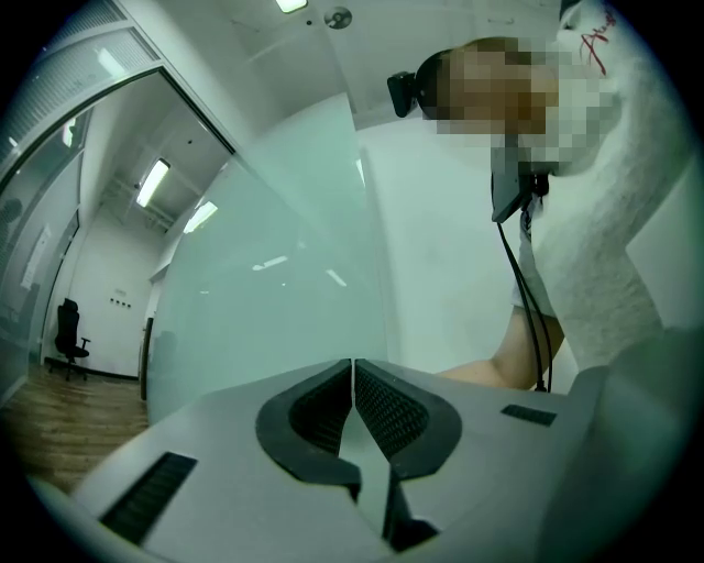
Question: I'd like to know the distance between pixel 486,291 and pixel 219,163. Measure in cm.
Answer: My estimate is 140.1 centimeters.

Question: Camera distance of pixel 224,163, in cm?
Answer: 73.8 centimeters.

Question: Depth to pixel 433,344, please. Measure in cm.
Answer: Roughly 39.5 centimeters.

Question: Between pixel 486,291 and pixel 235,157, what's closest to the camera?
Answer: Pixel 486,291, it seems.

Question: Between pixel 219,163 and pixel 481,196, which is further from where the shot was taken?
Answer: That would be pixel 219,163.

